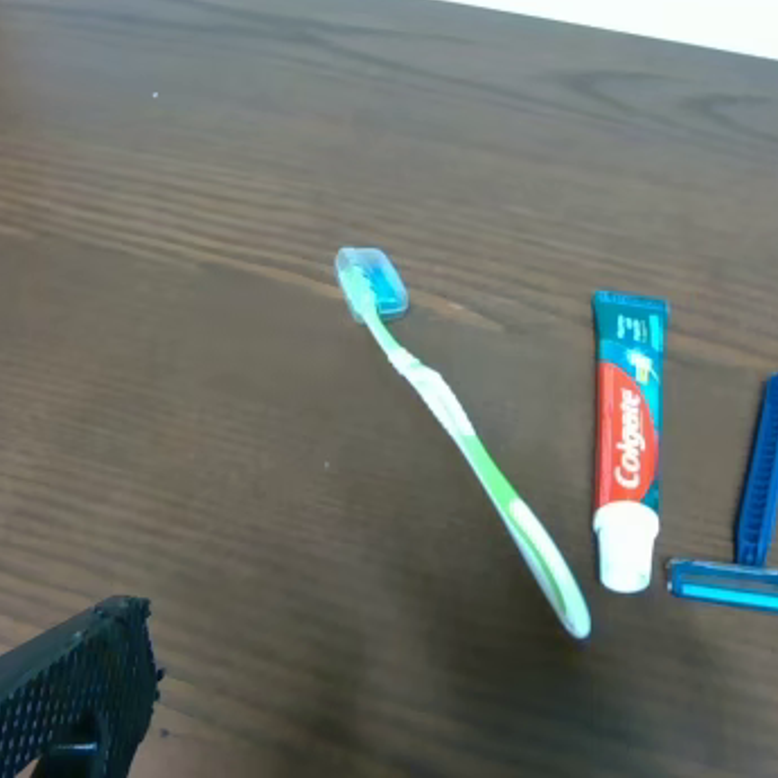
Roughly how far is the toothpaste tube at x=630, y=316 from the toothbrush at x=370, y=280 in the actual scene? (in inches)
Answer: Close to 4.5 in.
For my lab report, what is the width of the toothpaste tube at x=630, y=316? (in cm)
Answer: Close to 2.1 cm.
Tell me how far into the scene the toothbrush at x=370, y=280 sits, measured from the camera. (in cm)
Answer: The toothbrush at x=370, y=280 sits about 31.8 cm away.
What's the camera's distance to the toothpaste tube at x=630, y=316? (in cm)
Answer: Roughly 31.8 cm from the viewpoint.
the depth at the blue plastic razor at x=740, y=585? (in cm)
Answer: It's roughly 24.2 cm from the lens.
